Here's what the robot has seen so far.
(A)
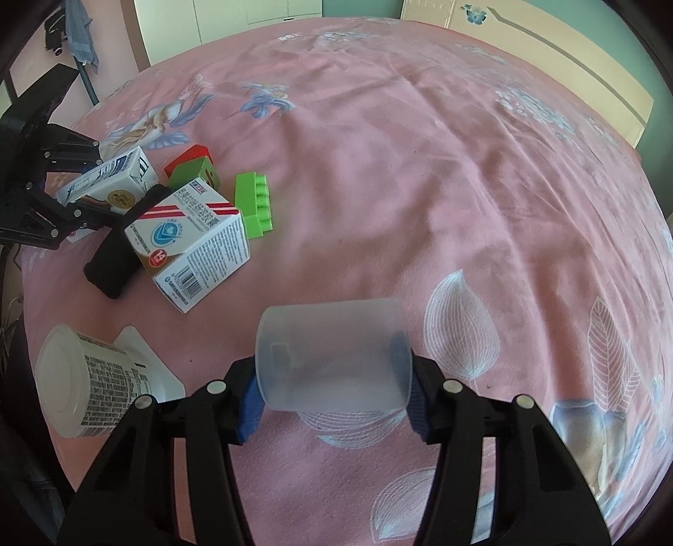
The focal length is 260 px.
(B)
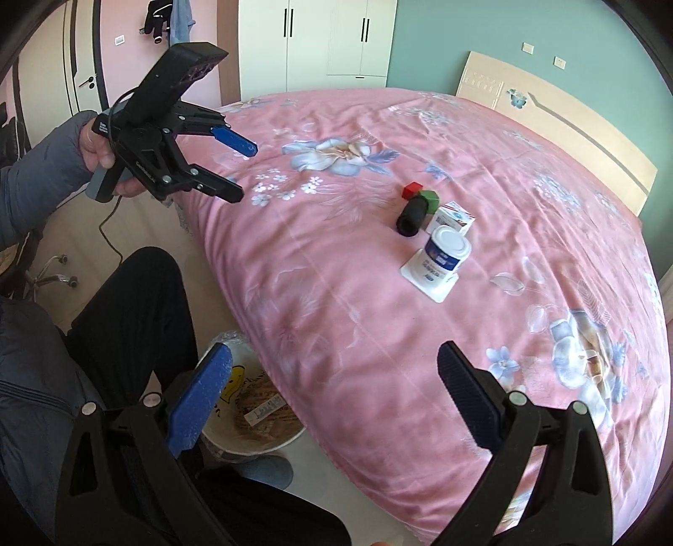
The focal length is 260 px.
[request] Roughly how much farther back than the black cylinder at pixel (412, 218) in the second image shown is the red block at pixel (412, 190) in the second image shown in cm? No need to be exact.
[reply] The red block at pixel (412, 190) in the second image shown is 8 cm farther back.
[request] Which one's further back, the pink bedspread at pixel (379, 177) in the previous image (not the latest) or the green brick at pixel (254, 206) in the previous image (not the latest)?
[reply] Farther: the pink bedspread
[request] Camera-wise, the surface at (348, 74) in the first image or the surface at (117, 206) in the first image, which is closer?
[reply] The surface at (117, 206) in the first image is closer.
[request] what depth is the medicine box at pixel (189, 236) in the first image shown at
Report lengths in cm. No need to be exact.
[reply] Around 11 cm.
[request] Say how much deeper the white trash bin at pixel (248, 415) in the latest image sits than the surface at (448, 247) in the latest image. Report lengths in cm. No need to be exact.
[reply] The white trash bin at pixel (248, 415) in the latest image sits 34 cm further back.
